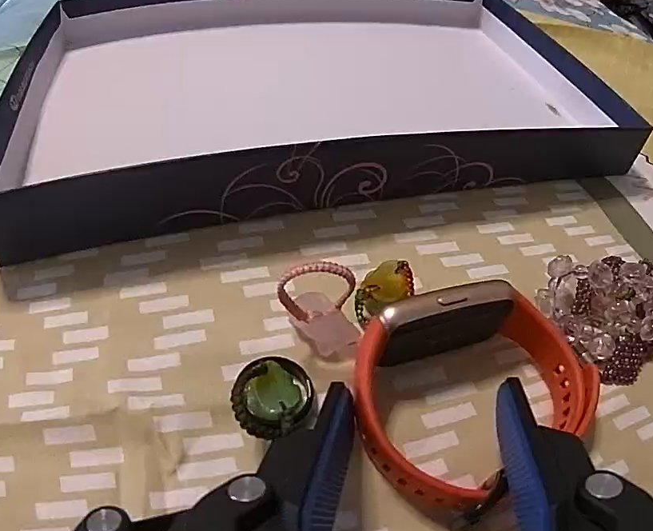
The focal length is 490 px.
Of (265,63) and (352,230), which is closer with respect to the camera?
(352,230)

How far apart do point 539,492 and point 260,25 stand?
29.7 centimetres

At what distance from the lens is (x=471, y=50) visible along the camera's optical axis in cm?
29.5

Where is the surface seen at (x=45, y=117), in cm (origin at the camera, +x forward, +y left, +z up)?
(21.0, 14.4, 7.1)

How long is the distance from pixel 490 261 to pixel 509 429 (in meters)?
0.087

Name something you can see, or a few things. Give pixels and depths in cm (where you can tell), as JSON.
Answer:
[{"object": "purple bead bracelet", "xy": [618, 313]}, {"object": "patterned cloth", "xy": [116, 313], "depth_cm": 14.7}, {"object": "pink ring", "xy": [316, 289]}, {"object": "green stone", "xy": [272, 397], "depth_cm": 12.7}, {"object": "empty dark blue box", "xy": [300, 201], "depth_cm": 17.7}, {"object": "orange watch", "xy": [466, 361], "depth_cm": 14.6}]

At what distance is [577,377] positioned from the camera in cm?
12.5

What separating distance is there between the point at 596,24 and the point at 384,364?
0.824 m

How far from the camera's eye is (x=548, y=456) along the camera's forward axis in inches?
3.23

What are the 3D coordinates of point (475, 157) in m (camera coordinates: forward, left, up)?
(0.183, -0.057, 0.043)

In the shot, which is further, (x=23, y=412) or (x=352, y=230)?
(x=352, y=230)

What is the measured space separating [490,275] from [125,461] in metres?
0.134

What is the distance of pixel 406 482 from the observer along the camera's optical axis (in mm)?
115

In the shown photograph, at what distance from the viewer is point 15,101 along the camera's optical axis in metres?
0.179

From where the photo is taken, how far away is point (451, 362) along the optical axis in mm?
145

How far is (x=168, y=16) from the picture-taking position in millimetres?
269

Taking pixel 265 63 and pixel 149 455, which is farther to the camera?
pixel 265 63

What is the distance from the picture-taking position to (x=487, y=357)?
0.482 ft
